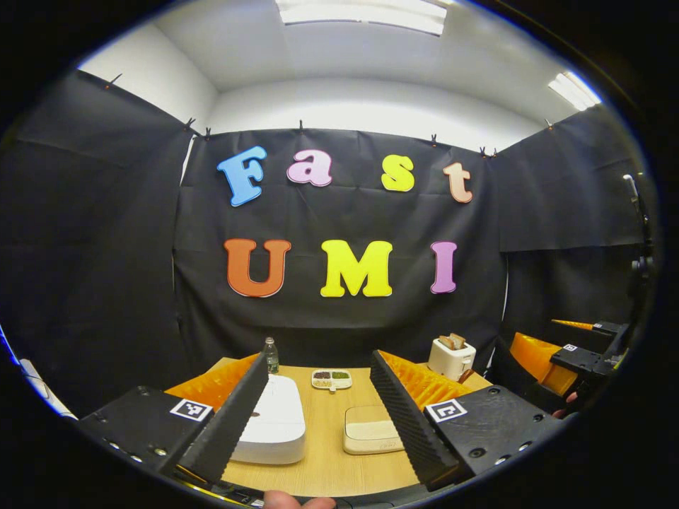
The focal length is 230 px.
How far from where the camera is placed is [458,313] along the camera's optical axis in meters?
0.966

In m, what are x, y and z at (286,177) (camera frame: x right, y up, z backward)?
(-0.246, 0.419, -0.995)

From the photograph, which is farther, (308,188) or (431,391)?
(308,188)

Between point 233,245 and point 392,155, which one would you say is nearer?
point 233,245

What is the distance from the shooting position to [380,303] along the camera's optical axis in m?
0.995

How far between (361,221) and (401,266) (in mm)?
298

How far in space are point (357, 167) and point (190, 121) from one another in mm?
969

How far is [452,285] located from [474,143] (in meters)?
1.056

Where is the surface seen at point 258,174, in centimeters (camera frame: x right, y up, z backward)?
(-38.5, 43.7, -97.6)

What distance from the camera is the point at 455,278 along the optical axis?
991mm

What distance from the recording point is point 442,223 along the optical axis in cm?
102.3

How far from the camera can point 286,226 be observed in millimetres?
981

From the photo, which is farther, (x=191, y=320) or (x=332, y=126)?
(x=332, y=126)

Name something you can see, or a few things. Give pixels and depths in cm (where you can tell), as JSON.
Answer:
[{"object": "water bottle", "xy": [269, 354]}, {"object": "clear rice container", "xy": [367, 435]}, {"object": "white rice cooker", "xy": [272, 424]}, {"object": "divided snack tray", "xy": [331, 379], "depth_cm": 71.0}, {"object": "wooden table", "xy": [329, 452]}, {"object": "toaster", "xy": [450, 357], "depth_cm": 63.4}]

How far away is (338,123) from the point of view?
1.066 meters

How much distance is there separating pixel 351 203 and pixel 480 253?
700mm

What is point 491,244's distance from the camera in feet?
3.163

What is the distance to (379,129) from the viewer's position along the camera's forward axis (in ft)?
3.573
